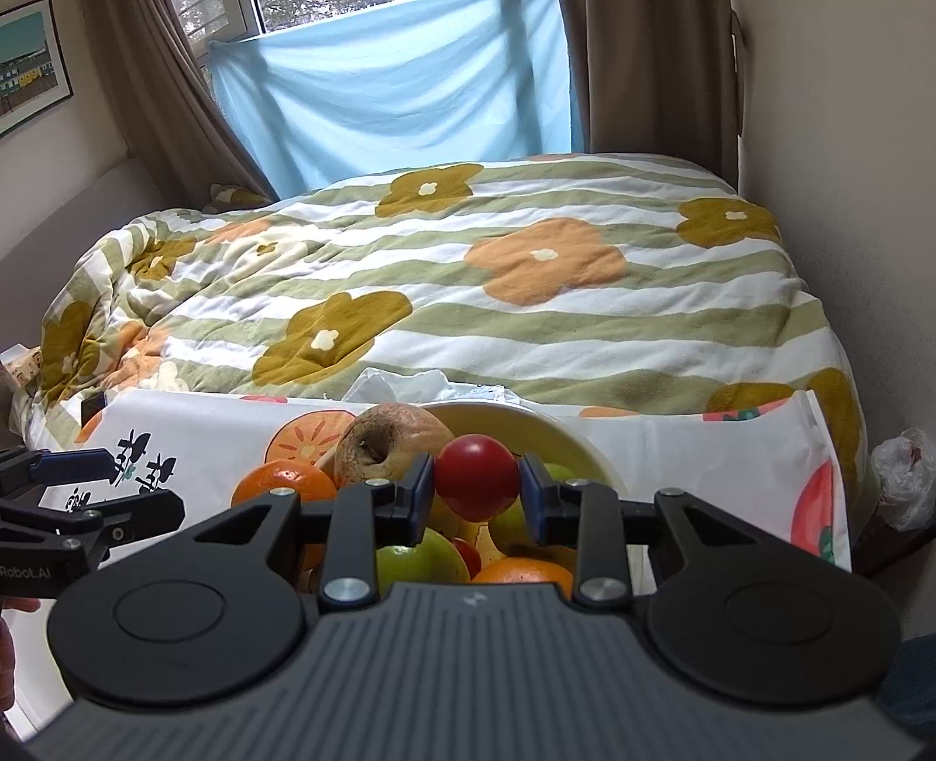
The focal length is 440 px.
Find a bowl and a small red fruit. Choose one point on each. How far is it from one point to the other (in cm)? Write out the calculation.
Bowl: pixel (527, 420), depth: about 26.2 cm
Small red fruit: pixel (476, 486), depth: about 13.3 cm
Offset across the image: about 3.2 cm
Depth offset = 26.2 - 13.3 = 12.9 cm
Total distance = sqrt(offset across the image^2 + depth offset^2) = sqrt(3.2^2 + 12.9^2) = 13.3 cm
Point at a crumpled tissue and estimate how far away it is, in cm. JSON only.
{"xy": [405, 379], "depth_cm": 51.2}
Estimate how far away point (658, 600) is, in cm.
5.2
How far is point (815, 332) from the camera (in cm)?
48.1
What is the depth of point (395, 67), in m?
1.236
